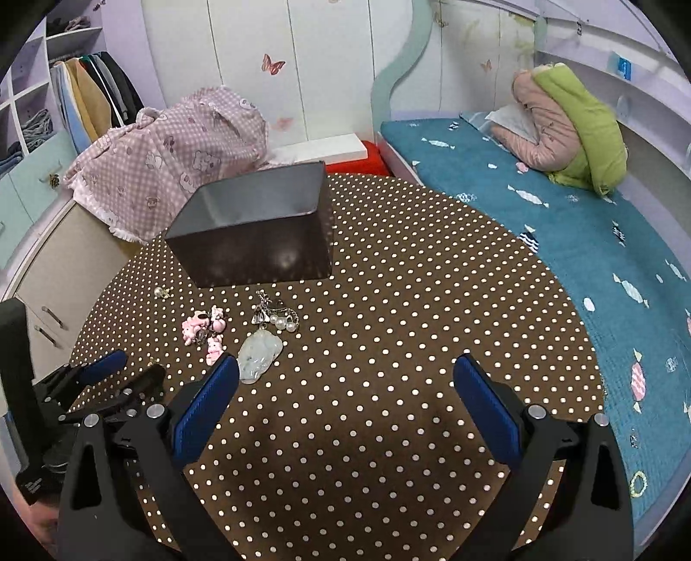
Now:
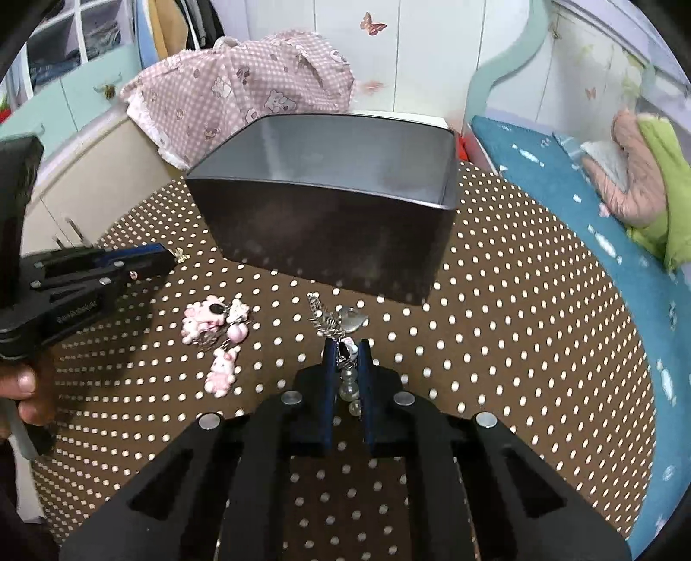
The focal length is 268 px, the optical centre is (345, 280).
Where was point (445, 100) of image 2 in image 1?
[352, 117]
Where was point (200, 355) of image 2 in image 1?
[198, 348]
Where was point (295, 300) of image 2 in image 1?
[250, 297]
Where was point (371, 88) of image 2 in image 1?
[282, 124]
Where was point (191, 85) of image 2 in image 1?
[126, 162]
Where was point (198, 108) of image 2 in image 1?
[136, 183]
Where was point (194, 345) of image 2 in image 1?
[193, 344]
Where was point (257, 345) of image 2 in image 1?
[233, 330]
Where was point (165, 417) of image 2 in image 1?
hidden
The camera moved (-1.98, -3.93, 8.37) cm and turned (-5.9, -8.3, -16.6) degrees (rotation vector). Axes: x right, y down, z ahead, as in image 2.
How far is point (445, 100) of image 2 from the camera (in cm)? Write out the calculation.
In image 1: (352, 117)
Lens distortion: too large to triangulate
Estimated depth ≈ 106.0 cm
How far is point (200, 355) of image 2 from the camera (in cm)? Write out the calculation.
In image 1: (198, 348)
Lens distortion: too large to triangulate
Estimated depth ≈ 13.2 cm
